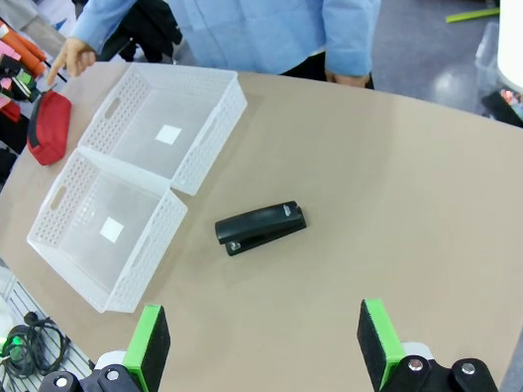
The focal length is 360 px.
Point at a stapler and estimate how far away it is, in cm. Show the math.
Pixel: (260, 226)
Opposite edges: (218, 241), (302, 212)
Size in the image = sqrt((302 - 218)^2 + (241 - 212)^2) = 89 px
Real size: about 11.6 cm
Depth = focal length * real size / size in the image = 360 * 11.6 / 89 = 46.9 cm
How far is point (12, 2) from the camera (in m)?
1.912
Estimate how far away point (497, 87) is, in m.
1.332
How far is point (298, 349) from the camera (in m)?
0.426
